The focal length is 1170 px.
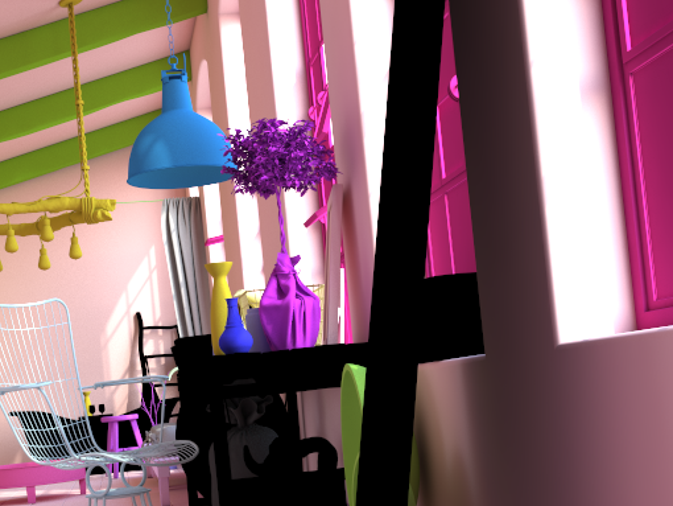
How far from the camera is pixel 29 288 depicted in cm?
1325

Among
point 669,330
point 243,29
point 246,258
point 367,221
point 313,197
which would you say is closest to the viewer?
point 669,330

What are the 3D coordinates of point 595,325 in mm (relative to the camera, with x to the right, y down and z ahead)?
(609, 173, 2788)

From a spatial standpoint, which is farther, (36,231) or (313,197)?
(36,231)

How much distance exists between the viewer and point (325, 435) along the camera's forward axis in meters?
5.86

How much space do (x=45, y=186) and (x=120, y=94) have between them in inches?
95.0

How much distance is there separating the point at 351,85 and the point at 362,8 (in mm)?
294

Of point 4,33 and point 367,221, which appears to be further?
point 4,33

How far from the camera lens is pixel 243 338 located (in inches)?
175

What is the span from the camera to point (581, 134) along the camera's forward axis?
2.84 meters

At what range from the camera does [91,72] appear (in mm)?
11193

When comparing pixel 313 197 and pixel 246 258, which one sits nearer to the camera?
pixel 313 197

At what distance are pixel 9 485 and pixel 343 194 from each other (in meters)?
4.84

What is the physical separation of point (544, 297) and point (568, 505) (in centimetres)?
49

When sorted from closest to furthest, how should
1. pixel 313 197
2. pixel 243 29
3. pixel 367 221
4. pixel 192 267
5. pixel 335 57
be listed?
pixel 367 221
pixel 335 57
pixel 313 197
pixel 243 29
pixel 192 267

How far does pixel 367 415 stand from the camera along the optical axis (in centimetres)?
327

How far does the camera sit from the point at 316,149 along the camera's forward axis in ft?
15.3

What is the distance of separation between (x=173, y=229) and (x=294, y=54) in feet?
17.2

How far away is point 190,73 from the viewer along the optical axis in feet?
38.3

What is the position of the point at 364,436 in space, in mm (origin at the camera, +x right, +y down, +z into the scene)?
(80, 515, 3268)

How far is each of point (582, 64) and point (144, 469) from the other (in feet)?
10.4

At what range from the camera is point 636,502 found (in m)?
2.39

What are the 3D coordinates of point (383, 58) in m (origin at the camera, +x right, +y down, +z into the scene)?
(0.18, -0.75, 4.66)
